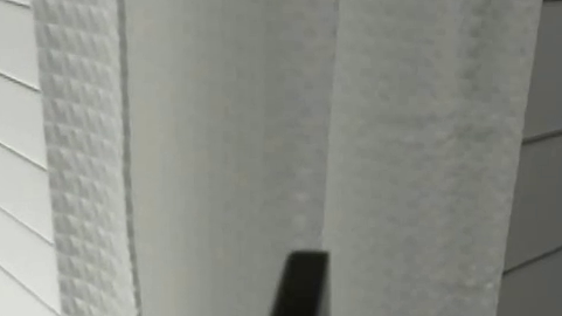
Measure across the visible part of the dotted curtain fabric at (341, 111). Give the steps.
Actual size ≈ 20.0 cm
Opposite edges: (46, 111), (524, 111)
Size in the image = 524 − 46 = 478 px
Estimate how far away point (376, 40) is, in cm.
36.6
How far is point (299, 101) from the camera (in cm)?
30.0
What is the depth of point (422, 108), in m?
0.372
